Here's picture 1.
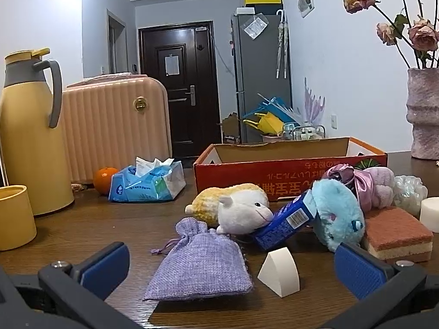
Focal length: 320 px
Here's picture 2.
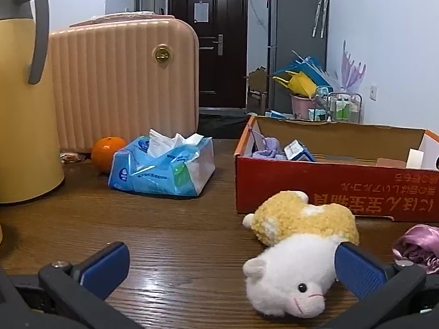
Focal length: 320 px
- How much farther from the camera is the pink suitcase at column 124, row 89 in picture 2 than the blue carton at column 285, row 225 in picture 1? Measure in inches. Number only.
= 6.1
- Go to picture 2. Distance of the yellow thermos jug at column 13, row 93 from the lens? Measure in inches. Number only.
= 13.0
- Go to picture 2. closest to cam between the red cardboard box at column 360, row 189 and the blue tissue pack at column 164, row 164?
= red cardboard box
